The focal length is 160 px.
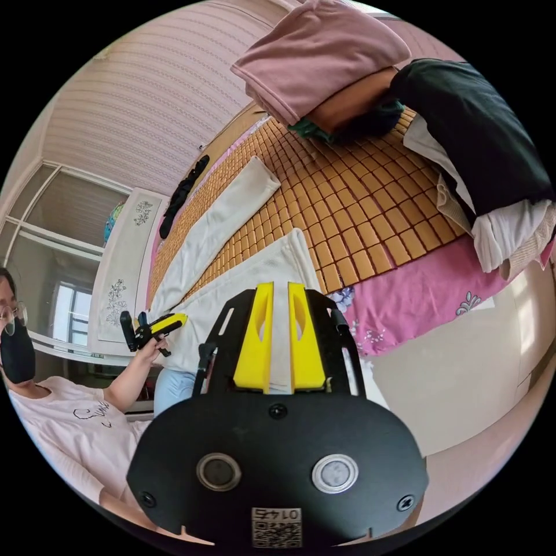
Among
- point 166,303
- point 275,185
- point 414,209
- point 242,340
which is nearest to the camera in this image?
point 242,340

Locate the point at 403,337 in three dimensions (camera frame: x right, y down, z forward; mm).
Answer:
(150, 65, 156)

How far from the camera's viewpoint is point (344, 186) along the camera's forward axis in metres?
0.209

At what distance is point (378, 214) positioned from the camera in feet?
0.568

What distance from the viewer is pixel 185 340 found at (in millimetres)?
409

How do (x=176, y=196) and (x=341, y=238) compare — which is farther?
(x=176, y=196)

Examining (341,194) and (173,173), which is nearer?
(341,194)

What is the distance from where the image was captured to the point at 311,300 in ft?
0.321

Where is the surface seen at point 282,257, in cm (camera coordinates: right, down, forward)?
(0.6, -4.1, 25.0)

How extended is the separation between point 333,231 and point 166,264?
2.900 ft

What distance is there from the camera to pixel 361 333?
0.173m

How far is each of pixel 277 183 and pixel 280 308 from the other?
238 millimetres

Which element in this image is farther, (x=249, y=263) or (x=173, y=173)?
(x=173, y=173)

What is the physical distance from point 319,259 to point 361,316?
9.2cm

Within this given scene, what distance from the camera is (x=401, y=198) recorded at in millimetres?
155

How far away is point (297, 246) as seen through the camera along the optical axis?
22.9 centimetres

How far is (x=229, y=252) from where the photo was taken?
35.5 centimetres

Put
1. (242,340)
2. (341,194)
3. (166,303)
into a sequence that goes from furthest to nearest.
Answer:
(166,303) → (341,194) → (242,340)

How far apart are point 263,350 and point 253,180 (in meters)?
0.397

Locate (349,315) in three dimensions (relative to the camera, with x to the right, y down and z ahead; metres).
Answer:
(0.083, 0.037, 0.181)

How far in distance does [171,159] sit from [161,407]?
187.3cm

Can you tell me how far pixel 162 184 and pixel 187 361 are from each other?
1.838m

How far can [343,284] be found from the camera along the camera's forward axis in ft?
0.624
